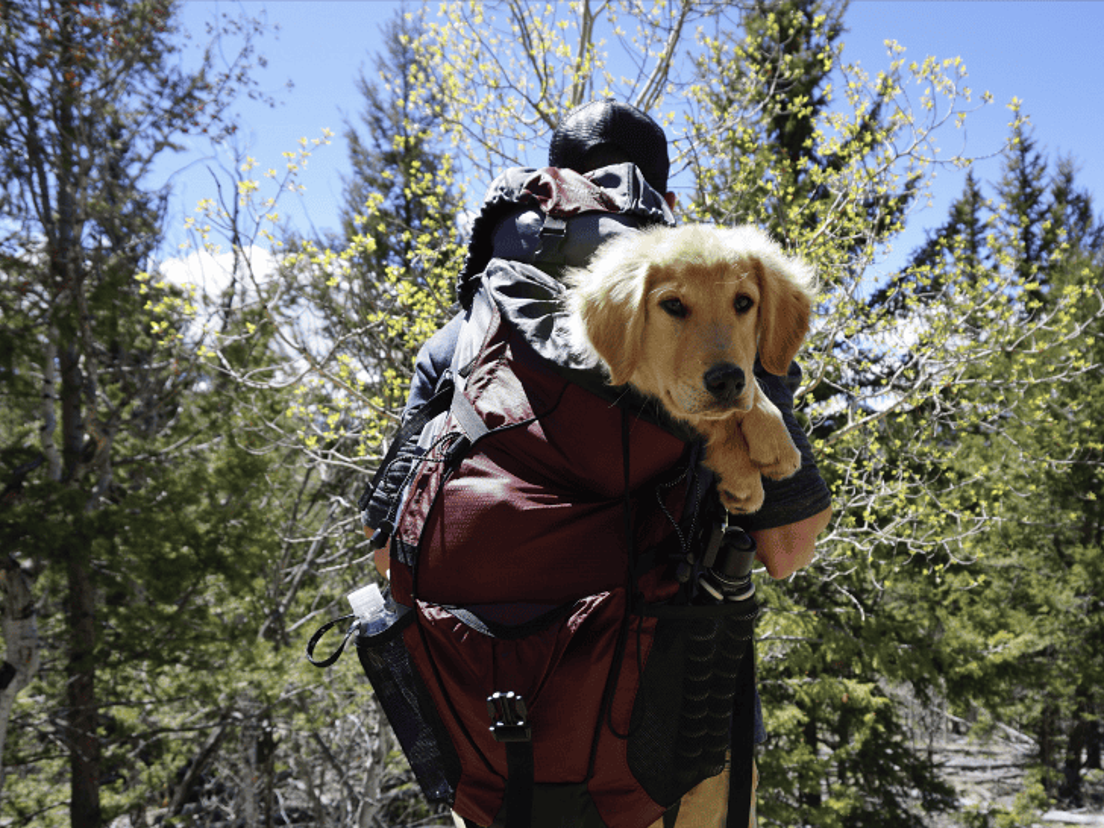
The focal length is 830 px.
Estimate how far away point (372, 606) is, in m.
1.36
